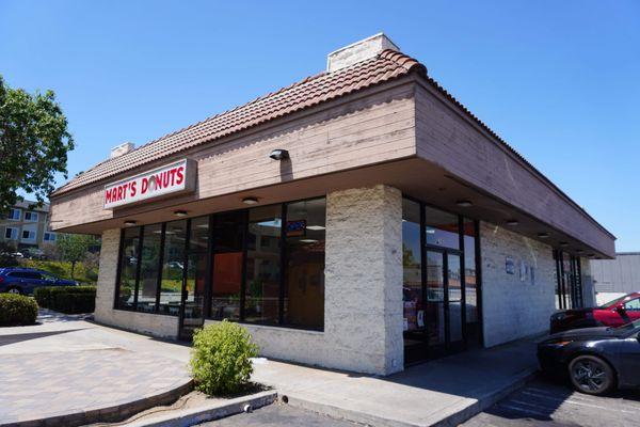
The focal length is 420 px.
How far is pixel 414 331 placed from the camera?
28.7 feet

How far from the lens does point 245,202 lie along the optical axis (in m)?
9.68

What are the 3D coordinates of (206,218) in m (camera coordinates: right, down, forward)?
(-3.15, 0.13, 11.73)

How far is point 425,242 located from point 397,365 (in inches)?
109

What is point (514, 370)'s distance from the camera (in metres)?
8.38

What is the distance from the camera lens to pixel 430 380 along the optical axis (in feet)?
23.6

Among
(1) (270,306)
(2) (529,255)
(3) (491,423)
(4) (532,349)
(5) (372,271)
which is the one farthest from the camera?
(2) (529,255)

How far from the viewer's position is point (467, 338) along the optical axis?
35.7 ft

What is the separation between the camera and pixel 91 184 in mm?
13164

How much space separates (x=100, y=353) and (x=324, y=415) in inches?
240

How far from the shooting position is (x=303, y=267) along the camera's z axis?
916cm

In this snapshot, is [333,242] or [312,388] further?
[333,242]

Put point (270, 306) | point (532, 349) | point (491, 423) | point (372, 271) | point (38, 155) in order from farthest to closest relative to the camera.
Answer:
point (38, 155)
point (532, 349)
point (270, 306)
point (372, 271)
point (491, 423)

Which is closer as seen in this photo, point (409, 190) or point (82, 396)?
point (82, 396)

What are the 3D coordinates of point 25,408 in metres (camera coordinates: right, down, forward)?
(-3.59, 2.37, 5.15)

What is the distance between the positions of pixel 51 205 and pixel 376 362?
545 inches

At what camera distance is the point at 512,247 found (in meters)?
14.0

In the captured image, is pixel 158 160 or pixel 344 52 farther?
pixel 158 160

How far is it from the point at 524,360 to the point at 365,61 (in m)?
7.51

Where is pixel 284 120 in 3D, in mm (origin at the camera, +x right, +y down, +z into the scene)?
(-668, -1744, 7910)

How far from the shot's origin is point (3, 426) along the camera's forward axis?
4469 mm

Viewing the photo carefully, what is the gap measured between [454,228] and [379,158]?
17.2 ft

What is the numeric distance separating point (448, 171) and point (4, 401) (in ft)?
23.2
